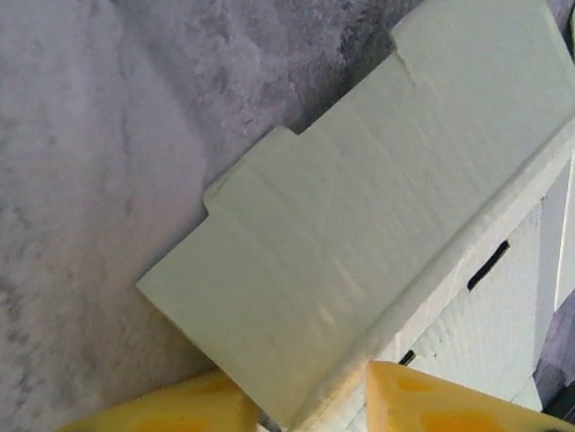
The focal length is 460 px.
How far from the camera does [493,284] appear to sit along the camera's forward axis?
0.142m

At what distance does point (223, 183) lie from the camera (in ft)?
0.245

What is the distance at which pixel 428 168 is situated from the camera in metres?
0.089

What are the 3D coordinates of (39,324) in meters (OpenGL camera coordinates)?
(-0.033, -0.015, -0.062)

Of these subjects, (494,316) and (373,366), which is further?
(494,316)

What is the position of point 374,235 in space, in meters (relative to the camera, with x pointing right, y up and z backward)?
(0.016, -0.004, -0.085)

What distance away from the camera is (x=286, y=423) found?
0.079 metres

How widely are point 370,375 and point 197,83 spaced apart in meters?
0.059

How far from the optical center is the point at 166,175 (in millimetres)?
67

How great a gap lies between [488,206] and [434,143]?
0.064 ft

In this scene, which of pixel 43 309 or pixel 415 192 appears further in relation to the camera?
pixel 415 192

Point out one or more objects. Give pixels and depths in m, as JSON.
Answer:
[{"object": "paper box", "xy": [389, 216], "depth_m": 0.086}]

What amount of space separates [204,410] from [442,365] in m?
0.093

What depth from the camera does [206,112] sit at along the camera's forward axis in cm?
6.8

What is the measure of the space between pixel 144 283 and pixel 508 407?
2.33 inches

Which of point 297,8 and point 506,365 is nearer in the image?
point 297,8

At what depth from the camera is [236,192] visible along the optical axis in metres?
0.075

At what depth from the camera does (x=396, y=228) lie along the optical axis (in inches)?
3.40
